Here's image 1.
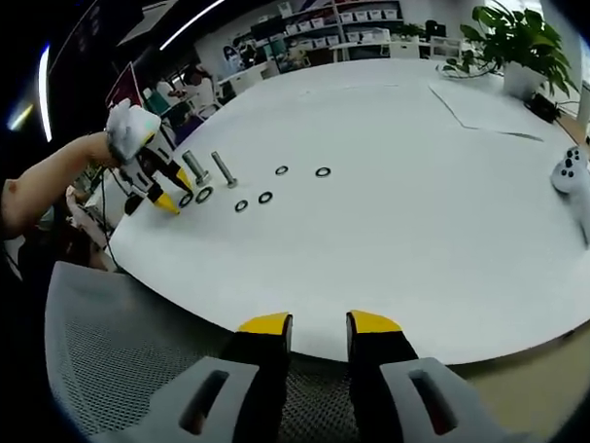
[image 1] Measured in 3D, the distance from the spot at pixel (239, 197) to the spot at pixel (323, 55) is 536cm.
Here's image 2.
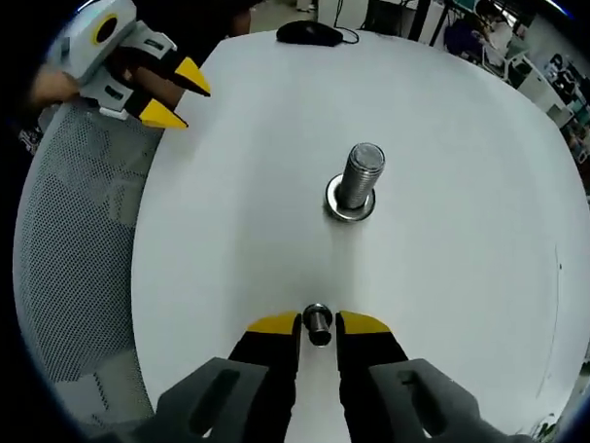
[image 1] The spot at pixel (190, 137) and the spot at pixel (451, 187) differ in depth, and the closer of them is the spot at pixel (451, 187).
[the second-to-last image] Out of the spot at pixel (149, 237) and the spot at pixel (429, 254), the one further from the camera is the spot at pixel (149, 237).
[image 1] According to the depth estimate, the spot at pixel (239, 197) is 28cm from the camera.
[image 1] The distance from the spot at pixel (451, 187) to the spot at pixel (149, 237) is 47cm.
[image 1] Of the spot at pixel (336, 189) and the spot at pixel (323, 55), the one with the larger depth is the spot at pixel (323, 55).
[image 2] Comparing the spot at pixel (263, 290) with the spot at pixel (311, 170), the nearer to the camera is the spot at pixel (263, 290).
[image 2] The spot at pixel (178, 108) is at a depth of 22cm.
